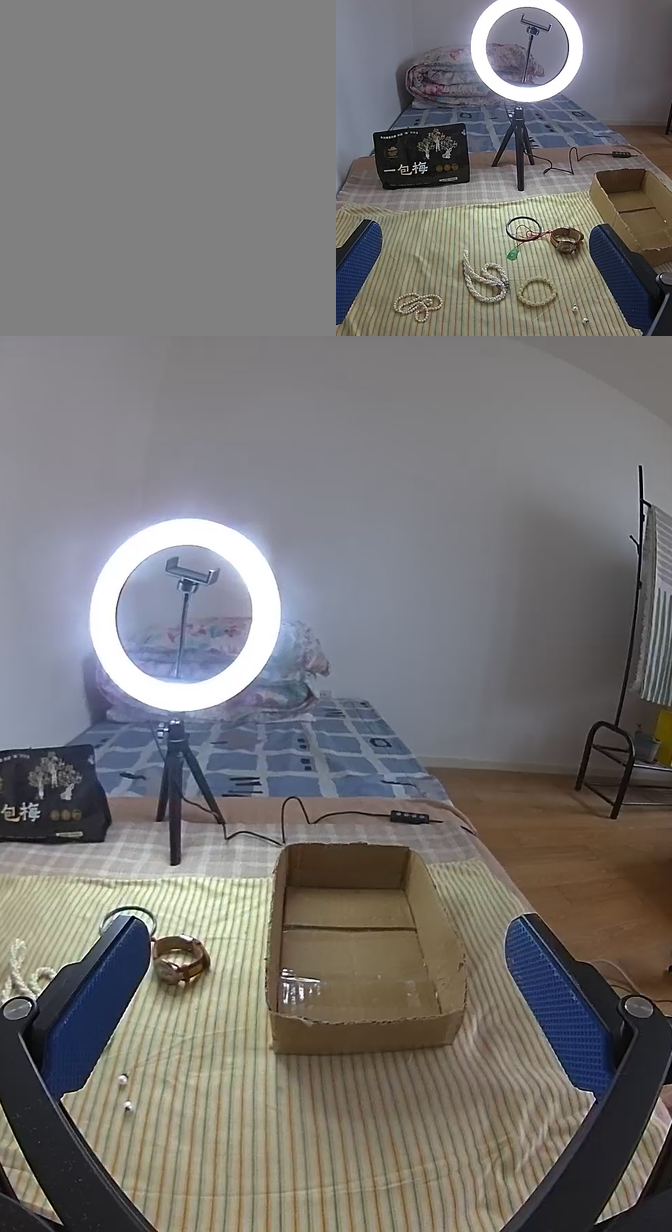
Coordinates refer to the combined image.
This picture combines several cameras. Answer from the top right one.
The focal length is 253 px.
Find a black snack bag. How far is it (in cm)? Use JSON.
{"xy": [423, 155], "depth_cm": 60.9}
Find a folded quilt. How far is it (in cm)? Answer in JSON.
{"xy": [450, 75], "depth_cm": 126.1}
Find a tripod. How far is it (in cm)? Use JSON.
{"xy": [520, 132], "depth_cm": 62.4}
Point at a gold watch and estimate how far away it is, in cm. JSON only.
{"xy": [566, 240], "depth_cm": 45.0}
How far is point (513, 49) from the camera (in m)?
1.25
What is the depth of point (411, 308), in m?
0.32
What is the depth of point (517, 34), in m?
1.62
